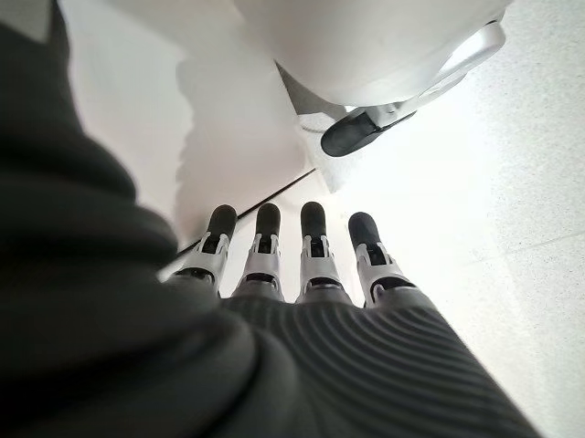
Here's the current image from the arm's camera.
Pixel <539, 144> appears at a camera distance of 46.8 cm.
distance from pixel <439, 273> to pixel <569, 89> is roughly 38.2 cm
A straight line from pixel <539, 144> to pixel <431, 183> would be 17.6 cm long.
In this image, the depth of pixel <569, 89> is roughly 43.5 cm.
Along the camera's viewing axis, pixel <439, 273> is 57.4 cm out.
From where the picture was taken, pixel <431, 183> is about 53.6 cm away.
The image puts pixel <468, 132> at a depth of 49.7 cm.
